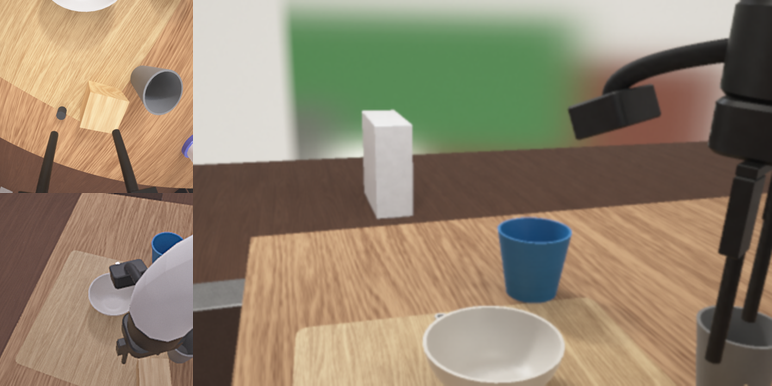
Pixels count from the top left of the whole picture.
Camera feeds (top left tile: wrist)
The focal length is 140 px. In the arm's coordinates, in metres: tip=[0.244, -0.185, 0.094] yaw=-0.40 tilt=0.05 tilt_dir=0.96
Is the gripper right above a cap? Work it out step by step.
Cap: pixel (61, 113)
Where the gripper would land: (83, 90)
Gap right in the picture ≈ -0.042 m
Gap up in the picture ≈ -0.035 m
Picture right, in the arm's axes = (cos(yaw), sin(yaw)) = (cos(-0.40), sin(-0.40)) = (0.921, -0.389)
Picture up, in the arm's axes = (-sin(yaw), cos(yaw)) = (0.389, 0.921)
Move = gap right × picture right + gap up × picture up = -0.042 × (0.921, -0.389) + (-0.035) × (0.389, 0.921) = (-0.052, -0.016) m
Target = tip + move = (0.244, -0.185) + (-0.052, -0.016) = (0.192, -0.201) m
Length of the move = √((-0.052)² + (-0.016)²) = 0.054 m
Lined up (within 0.02 m)? 0.054 ≥ 0.02, so no
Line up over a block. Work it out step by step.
Block: pixel (102, 107)
Where the gripper would land: (83, 90)
Gap right in the picture ≈ 0.028 m
Gap up in the picture ≈ -0.007 m
Picture right, in the arm's axes = (cos(yaw), sin(yaw)) = (cos(-0.40), sin(-0.40)) = (0.921, -0.389)
Picture up, in the arm's axes = (-sin(yaw), cos(yaw)) = (0.389, 0.921)
Move = gap right × picture right + gap up × picture up = 0.028 × (0.921, -0.389) + (-0.007) × (0.389, 0.921) = (0.023, -0.017) m
Target = tip + move = (0.244, -0.185) + (0.023, -0.017) = (0.267, -0.202) m
Length of the move = √(0.023² + (-0.017)²) = 0.029 m
Already lined up (within 0.02 m)? 0.029 ≥ 0.02, so no
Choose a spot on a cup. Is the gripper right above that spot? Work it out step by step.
Cup: pixel (158, 89)
Where the gripper would land: (83, 90)
Gap right in the picture ≈ 0.137 m
Gap up in the picture ≈ 0.010 m
Picture right, in the arm's axes = (cos(yaw), sin(yaw)) = (cos(-0.40), sin(-0.40)) = (0.921, -0.389)
Picture up, in the arm's axes = (-sin(yaw), cos(yaw)) = (0.389, 0.921)
Move = gap right × picture right + gap up × picture up = 0.137 × (0.921, -0.389) + 0.010 × (0.389, 0.921) = (0.130, -0.044) m
Target = tip + move = (0.244, -0.185) + (0.130, -0.044) = (0.374, -0.229) m
Length of the move = √(0.130² + (-0.044)²) = 0.137 m
Lined up (within 0.02 m)? 0.137 ≥ 0.02, so no
